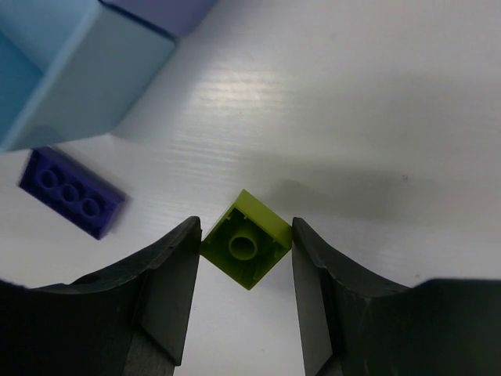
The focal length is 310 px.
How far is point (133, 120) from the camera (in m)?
0.189
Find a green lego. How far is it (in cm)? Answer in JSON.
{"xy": [251, 238], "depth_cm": 13.5}
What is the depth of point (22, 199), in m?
0.214
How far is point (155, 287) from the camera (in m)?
0.081
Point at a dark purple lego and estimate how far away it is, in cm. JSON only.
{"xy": [55, 179], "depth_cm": 19.4}
